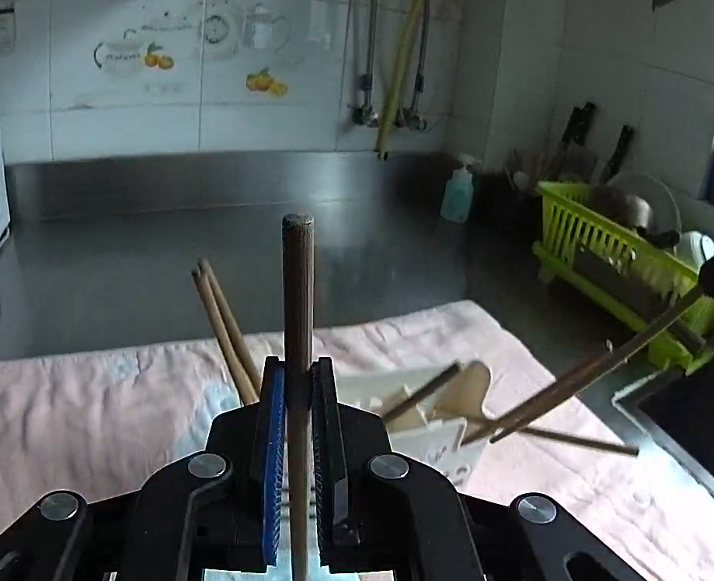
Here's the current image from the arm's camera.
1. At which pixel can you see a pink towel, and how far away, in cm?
(48, 415), 41 cm
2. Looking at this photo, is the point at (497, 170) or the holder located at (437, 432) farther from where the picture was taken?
My answer is the point at (497, 170).
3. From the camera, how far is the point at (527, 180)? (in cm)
110 cm.
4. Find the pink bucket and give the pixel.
I can't see the pink bucket here.
